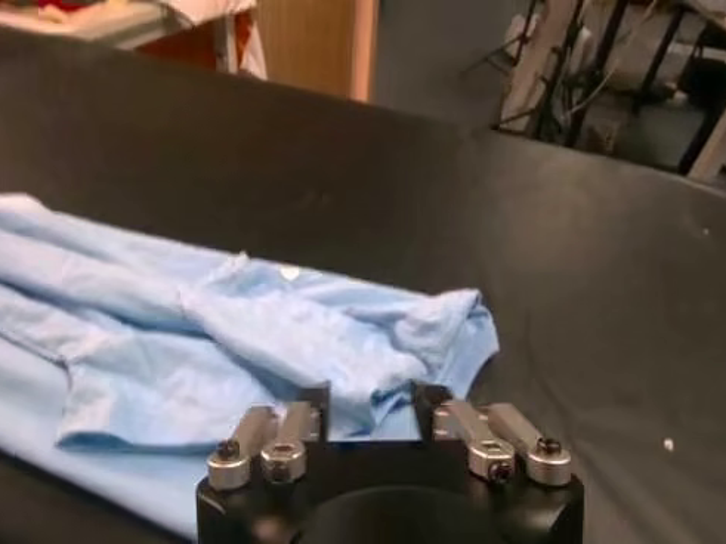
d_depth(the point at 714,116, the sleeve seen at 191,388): 1.706 m
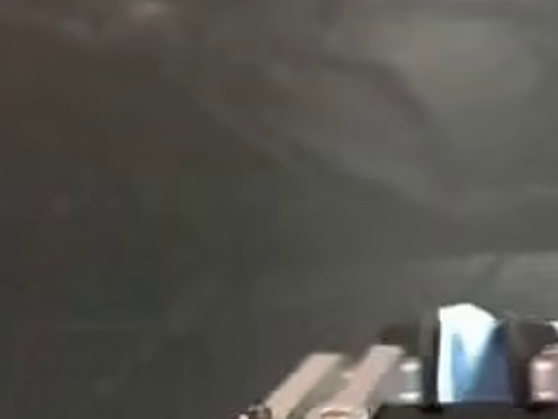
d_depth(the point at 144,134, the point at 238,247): 0.040 m
